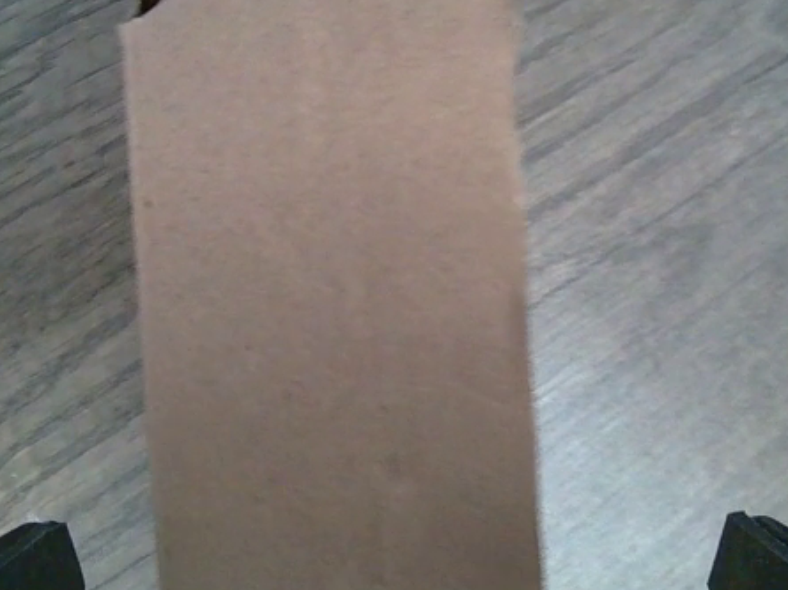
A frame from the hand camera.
If I wanted my jaws lined up with the paper box seen at (324, 151), how far would I slide sideways?
0.3 inches to the left, roughly.
how far ahead along the gripper direction is the paper box seen at (324, 151)
The paper box seen at (324, 151) is 0.5 inches ahead.
